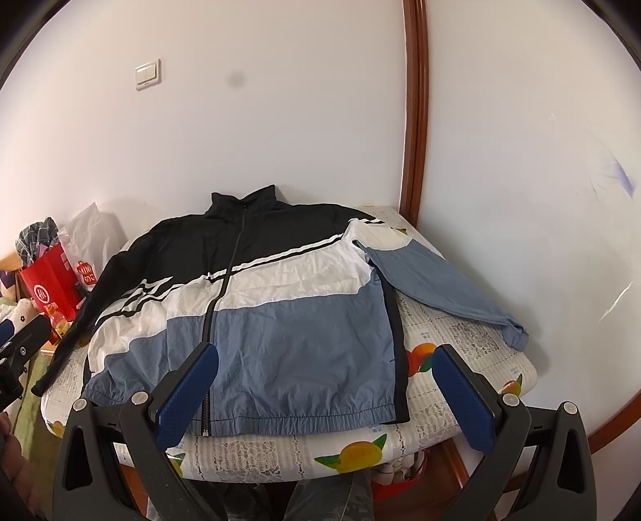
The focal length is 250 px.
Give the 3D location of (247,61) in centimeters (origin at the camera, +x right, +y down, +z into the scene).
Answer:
(-19.9, -54.4, 50.3)

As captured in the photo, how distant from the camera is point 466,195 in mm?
526

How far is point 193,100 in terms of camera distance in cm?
52.9

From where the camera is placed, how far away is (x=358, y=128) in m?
0.66

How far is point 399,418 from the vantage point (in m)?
0.23

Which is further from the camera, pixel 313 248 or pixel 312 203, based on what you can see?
pixel 312 203

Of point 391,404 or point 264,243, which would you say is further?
point 264,243

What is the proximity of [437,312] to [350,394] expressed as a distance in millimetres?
219

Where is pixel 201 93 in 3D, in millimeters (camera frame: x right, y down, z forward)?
(-329, -466, 524)

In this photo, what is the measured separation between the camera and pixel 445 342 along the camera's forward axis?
0.33 m

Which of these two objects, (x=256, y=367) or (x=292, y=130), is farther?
(x=292, y=130)

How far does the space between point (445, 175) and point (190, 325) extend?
2.216ft

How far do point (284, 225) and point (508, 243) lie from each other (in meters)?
0.54

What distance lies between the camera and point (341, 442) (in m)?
0.22

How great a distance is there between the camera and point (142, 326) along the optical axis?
32.8 centimetres

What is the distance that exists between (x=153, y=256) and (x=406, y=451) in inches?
25.34

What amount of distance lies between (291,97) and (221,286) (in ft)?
1.73

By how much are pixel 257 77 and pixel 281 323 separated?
63.3cm

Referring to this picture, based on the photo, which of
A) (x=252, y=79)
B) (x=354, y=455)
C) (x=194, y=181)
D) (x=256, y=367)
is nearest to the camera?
(x=354, y=455)

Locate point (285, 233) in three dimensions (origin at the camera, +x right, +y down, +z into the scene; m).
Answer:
(-0.087, -0.068, 0.616)

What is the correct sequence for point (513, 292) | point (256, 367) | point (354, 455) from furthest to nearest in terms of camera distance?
1. point (513, 292)
2. point (256, 367)
3. point (354, 455)

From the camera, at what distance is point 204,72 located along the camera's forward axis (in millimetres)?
491

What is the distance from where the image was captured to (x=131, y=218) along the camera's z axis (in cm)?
65.7
